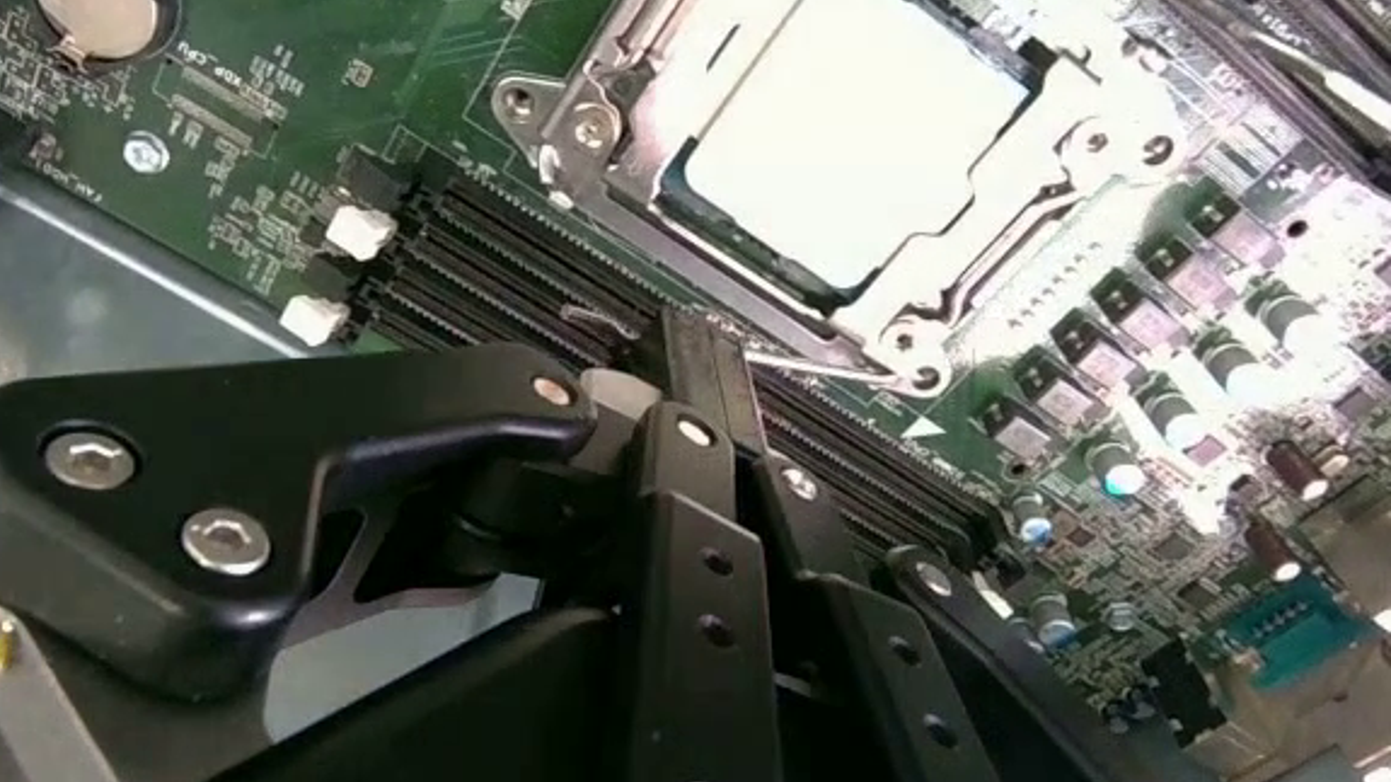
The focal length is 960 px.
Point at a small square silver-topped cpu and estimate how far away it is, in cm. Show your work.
Position in the image: (840, 156)
Endpoints: (776, 249), (941, 25)
Span in pixels = √((941 − 776)² + (249 − 25)²) = 278 px
Actual span ≈ 4.3 cm
Distance = focal length × actual span / span in pixels = 960 × 4.3 / 278 = 14.8 cm
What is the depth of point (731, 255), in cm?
17.4
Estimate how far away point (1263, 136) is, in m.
0.160
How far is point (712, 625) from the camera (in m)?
0.084
